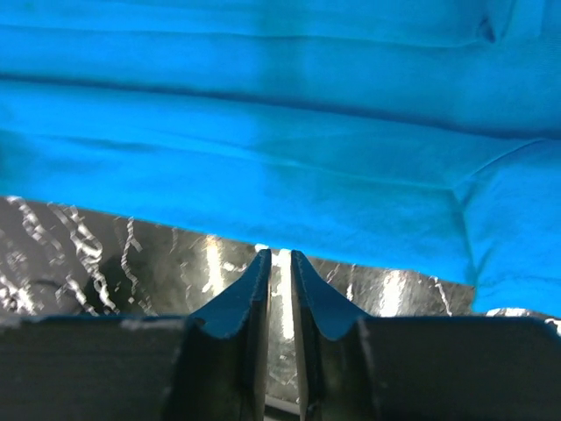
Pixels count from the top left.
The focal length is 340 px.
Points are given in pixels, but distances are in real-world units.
distance the spot at column 280, row 22 and the spot at column 314, row 101
Reply in plain English.

The straight-line distance between the spot at column 280, row 22 and the spot at column 314, row 101 is 3.3cm.

Is the distance from the camera to the spot at column 314, row 101 greater than the distance to the spot at column 195, row 238?

No.

How far from the camera would you say the spot at column 280, row 22 is? Reply in plain English.

The depth at the spot at column 280, row 22 is 13.5cm.

So how far away from us is the spot at column 128, row 212 in this picture? Reply in plain English.

From where the picture was taken, the spot at column 128, row 212 is about 22.3cm away.

Depth of the spot at column 228, row 268 from the viewer? Reply in plain English.

The range from the camera to the spot at column 228, row 268 is 23.1cm.

Looking at this photo, would you say the spot at column 254, row 105 is nearer to the camera than the spot at column 106, row 193?

Yes.

I need the actual distance from the spot at column 228, row 268 to the spot at column 106, row 193, not the on-screen one. Reply in plain English.

The estimated distance from the spot at column 106, row 193 to the spot at column 228, row 268 is 9.3cm.

If I drew a straight line from the spot at column 128, row 212 to the spot at column 254, row 105, how long would it be? Reply in plain English.

The spot at column 128, row 212 and the spot at column 254, row 105 are 12.1cm apart.

